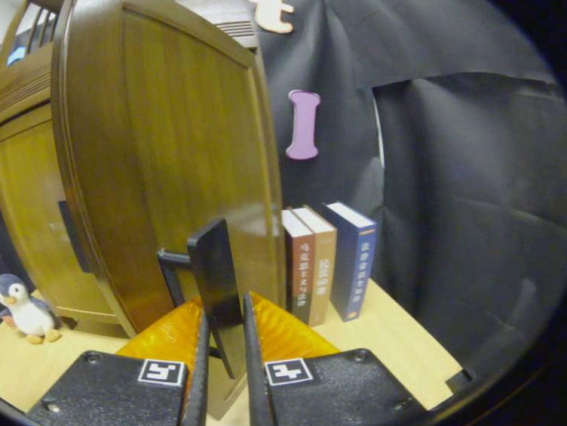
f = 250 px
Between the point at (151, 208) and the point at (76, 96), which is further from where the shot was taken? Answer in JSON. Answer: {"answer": "point at (151, 208)"}
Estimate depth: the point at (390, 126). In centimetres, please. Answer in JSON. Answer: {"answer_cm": 92.7}
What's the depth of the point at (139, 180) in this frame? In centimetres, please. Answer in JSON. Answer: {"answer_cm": 12.0}
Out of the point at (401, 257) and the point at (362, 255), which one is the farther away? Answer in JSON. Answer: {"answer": "point at (401, 257)"}
